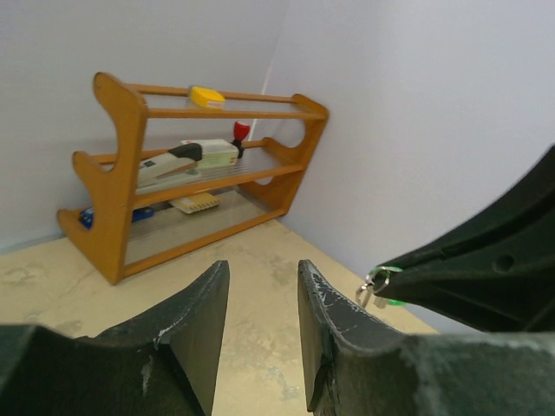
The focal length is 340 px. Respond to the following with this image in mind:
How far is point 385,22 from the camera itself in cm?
66.9

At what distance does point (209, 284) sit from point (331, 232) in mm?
755

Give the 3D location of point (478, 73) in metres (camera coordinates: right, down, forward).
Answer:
(0.353, -0.248, 0.600)

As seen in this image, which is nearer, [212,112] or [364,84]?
[212,112]

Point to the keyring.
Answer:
(373,287)

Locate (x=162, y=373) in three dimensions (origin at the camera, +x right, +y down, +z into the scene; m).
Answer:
(-0.022, 0.029, 0.060)

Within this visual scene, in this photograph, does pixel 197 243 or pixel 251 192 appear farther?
pixel 251 192

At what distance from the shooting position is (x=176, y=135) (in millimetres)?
724

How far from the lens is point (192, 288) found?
107 mm

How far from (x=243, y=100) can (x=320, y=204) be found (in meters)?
0.326

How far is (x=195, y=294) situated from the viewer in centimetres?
10.1

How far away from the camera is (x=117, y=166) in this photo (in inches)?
17.86

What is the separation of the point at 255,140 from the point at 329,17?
1.079ft

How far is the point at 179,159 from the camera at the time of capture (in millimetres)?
549

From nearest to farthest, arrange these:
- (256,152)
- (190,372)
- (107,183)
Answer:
(190,372)
(107,183)
(256,152)

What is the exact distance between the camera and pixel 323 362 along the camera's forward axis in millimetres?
75

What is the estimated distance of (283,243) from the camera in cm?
78.9

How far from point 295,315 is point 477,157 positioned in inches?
17.72
